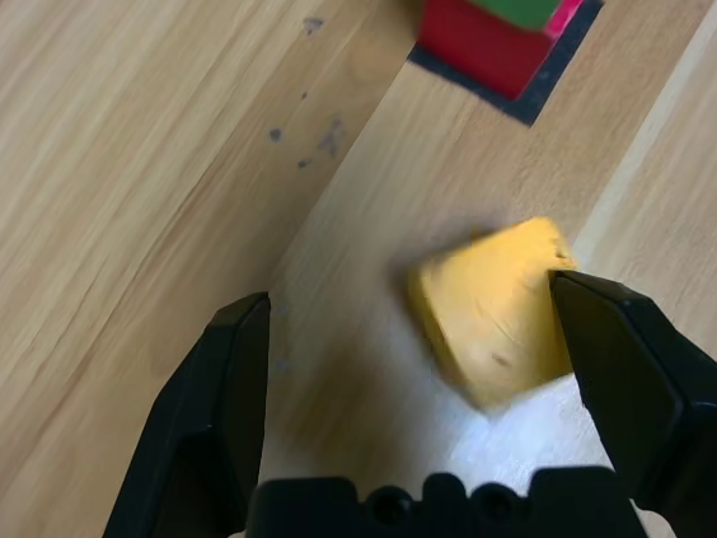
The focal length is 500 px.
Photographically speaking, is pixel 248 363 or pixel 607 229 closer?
pixel 248 363

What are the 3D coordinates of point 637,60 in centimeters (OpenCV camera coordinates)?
(9.7, -7.2, 17.6)

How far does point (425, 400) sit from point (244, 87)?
127 mm

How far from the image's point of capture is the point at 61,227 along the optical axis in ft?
0.579

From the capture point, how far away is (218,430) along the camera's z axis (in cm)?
7.6

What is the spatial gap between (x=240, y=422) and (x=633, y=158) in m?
0.156

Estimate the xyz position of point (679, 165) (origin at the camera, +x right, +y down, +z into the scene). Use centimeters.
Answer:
(10.9, -3.5, 17.1)

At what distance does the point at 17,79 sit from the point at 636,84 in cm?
22.2

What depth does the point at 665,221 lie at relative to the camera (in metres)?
0.169

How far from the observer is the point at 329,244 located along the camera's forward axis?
17.3cm

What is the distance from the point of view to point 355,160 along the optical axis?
176 mm

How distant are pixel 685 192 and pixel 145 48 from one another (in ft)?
0.647

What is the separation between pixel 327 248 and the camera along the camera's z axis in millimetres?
173

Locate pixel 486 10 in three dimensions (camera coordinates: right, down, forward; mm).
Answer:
(36, -73, 143)

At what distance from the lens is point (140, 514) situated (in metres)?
0.063

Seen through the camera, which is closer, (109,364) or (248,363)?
(248,363)

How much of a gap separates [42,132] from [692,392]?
8.16 inches

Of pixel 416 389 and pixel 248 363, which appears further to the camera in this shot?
pixel 416 389

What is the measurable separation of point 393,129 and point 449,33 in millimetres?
35

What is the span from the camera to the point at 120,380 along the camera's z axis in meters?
0.169

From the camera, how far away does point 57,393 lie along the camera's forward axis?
0.169 m
